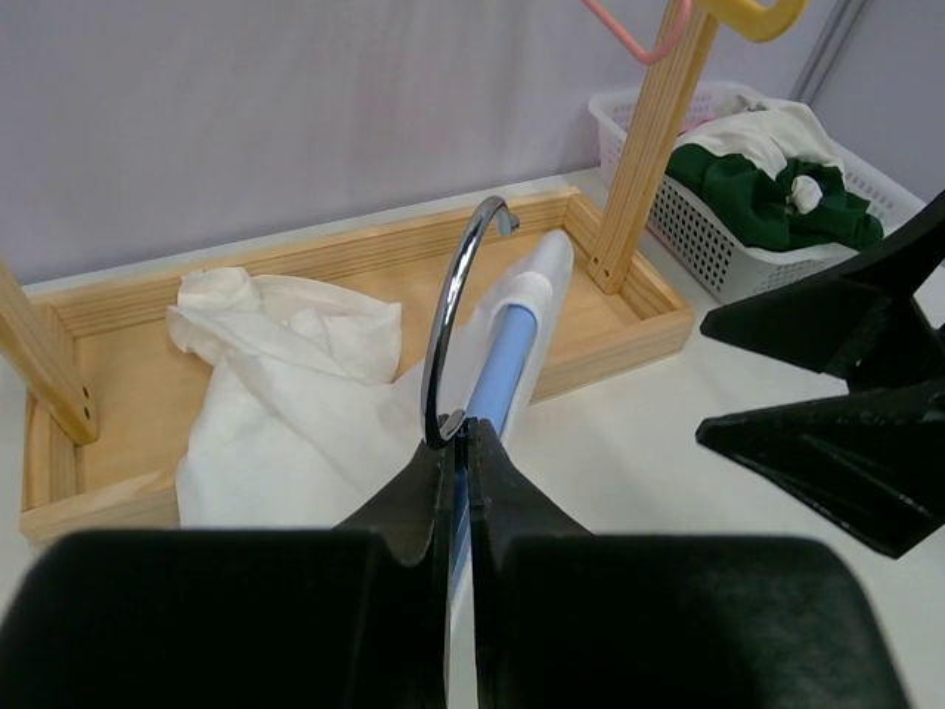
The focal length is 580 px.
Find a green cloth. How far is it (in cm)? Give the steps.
Pixel: (746, 200)
Edges: (691, 191), (875, 218)
Size in pixels = √((875 - 691)² + (218 - 191)²) = 186 px
Physical size ≈ 17.3 cm
Distance = focal length · physical size / size in pixels = 580 · 17.3 / 186 = 53.9 cm
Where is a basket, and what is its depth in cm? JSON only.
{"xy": [736, 272], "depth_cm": 58.6}
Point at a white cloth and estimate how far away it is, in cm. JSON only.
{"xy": [303, 429], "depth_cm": 41.6}
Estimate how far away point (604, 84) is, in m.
0.732
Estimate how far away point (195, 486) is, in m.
0.381
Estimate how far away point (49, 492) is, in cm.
38.8
